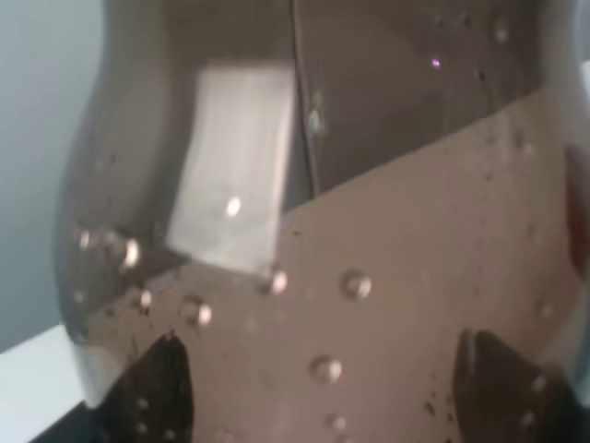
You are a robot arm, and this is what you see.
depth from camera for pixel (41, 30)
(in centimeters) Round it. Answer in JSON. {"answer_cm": 40}
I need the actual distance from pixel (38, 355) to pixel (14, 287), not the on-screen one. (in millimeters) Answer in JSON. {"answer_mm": 88}
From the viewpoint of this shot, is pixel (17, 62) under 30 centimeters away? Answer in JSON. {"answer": false}
